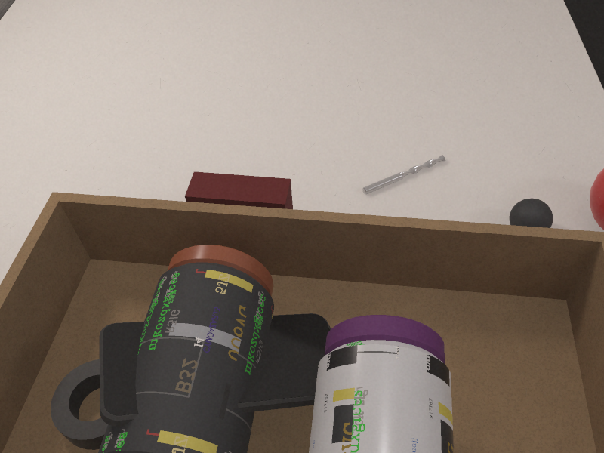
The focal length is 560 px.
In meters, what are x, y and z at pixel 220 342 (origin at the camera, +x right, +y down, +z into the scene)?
(-0.048, 0.068, 0.330)

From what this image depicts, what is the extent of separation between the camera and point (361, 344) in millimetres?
293

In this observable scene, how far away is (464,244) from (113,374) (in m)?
0.244

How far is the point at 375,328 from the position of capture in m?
0.299

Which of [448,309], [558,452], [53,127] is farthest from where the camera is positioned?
[53,127]

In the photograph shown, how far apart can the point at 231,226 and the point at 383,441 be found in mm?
202

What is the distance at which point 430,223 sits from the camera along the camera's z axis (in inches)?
15.29

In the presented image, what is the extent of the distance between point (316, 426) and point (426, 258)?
0.170 meters

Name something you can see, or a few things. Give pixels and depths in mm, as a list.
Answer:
- ball (531, 214): 448 mm
- jar (198, 355): 321 mm

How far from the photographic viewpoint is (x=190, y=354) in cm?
32.1

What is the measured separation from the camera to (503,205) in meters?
0.495

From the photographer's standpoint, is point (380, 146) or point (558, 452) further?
point (380, 146)

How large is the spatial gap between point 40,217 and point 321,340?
0.221 metres

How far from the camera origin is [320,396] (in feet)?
0.968

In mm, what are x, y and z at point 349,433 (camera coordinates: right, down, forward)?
(23, 98, 267)

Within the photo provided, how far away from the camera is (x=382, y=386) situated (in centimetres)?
27.6

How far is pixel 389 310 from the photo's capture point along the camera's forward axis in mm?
428

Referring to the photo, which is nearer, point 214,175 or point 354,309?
point 354,309
